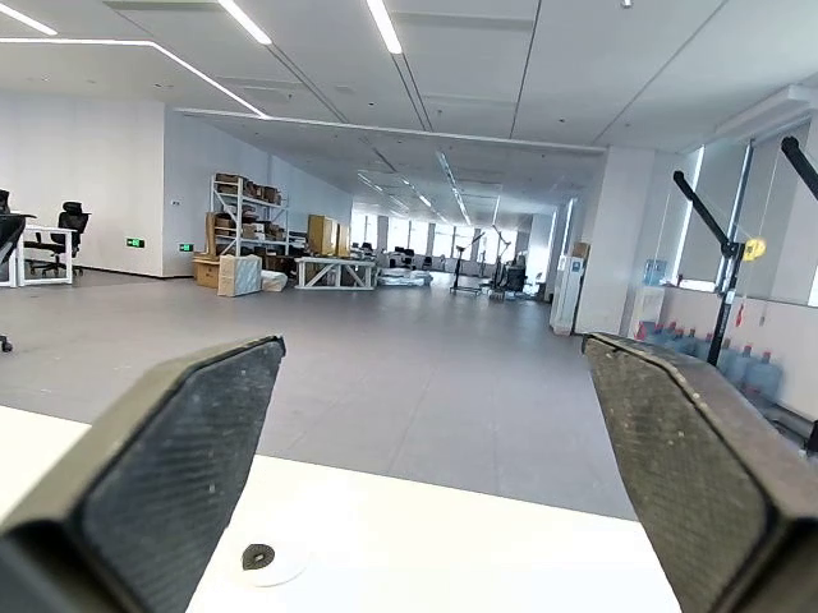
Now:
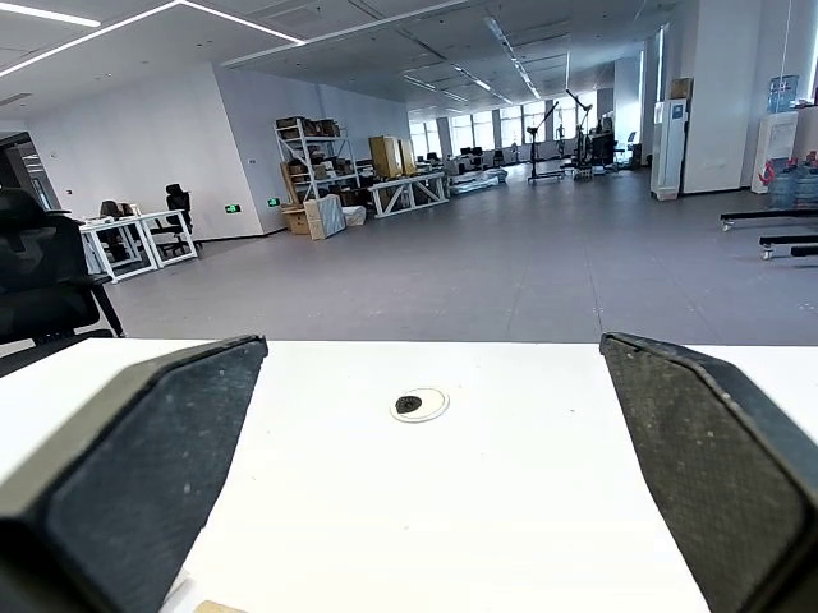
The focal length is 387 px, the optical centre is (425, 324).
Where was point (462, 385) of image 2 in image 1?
[332, 540]
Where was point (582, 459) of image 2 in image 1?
out of view
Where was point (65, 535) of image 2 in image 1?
on the gripper
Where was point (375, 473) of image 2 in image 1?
out of view
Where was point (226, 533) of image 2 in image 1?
out of view
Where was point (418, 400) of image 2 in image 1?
[271, 553]
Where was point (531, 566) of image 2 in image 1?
out of view
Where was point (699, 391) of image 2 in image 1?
on the gripper
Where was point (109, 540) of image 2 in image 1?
on the gripper
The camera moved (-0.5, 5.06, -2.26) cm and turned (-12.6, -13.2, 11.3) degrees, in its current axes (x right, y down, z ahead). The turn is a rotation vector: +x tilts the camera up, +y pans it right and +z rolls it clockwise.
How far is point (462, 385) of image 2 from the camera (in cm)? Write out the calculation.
Match in image 1: (332, 540)
Lens distortion: small
Corrected for the turn = (332, 540) rotated by (12.6, 13.2, -11.3) degrees = (458, 441)
Shift in y = 441 - 385 = 56 px
Pixels from centre = 441 - 324 = 117 px
Depth = (focal length · move down - pixels from centre · move ahead) / shift = (387 · 5.06 - 117 · (-2.26)) / 56 = (1958.22 - (-264.42)) / 56 = 2222.64 / 56 = 39.7 cm
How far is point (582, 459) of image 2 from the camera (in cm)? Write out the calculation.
Match in image 1: out of view, so can't triangulate
Estimated depth ≈ 29.2 cm
